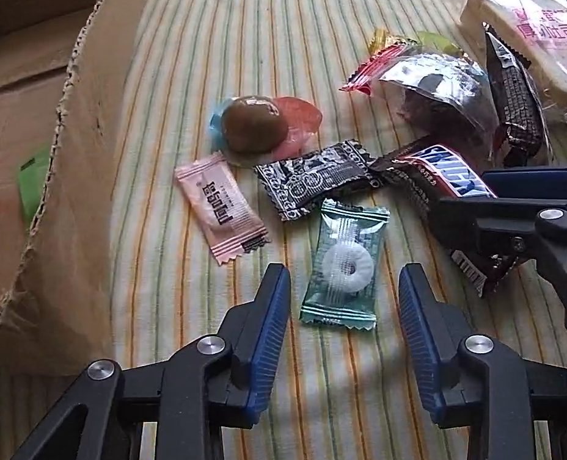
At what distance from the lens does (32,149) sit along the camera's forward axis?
0.151m

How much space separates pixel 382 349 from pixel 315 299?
0.092 ft

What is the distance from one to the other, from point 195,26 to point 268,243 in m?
0.148

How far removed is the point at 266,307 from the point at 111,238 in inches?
2.95

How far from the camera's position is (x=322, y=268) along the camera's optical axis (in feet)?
0.413

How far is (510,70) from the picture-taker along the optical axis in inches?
5.42

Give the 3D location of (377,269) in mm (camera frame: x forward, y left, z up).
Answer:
(131, -33, -14)

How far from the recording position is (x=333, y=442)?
10.4 centimetres

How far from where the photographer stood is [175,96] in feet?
0.565

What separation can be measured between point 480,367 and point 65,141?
11.6 centimetres

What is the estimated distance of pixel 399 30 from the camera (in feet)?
0.660

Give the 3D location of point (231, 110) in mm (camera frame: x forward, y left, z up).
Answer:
(148, 22, 48)

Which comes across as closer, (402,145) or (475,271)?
(475,271)

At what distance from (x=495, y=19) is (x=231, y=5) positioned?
0.168m

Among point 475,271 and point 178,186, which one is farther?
point 178,186

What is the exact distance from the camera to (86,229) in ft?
0.353

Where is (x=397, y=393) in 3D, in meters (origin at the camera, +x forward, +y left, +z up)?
(0.110, -0.034, -0.054)

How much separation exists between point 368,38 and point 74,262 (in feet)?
0.628

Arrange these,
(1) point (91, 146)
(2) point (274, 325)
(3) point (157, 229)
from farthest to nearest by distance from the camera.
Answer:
1. (3) point (157, 229)
2. (1) point (91, 146)
3. (2) point (274, 325)

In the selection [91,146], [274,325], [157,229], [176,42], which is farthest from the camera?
[176,42]

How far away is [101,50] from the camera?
12.4 cm

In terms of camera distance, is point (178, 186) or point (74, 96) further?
point (178, 186)

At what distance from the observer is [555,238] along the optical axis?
0.235 ft
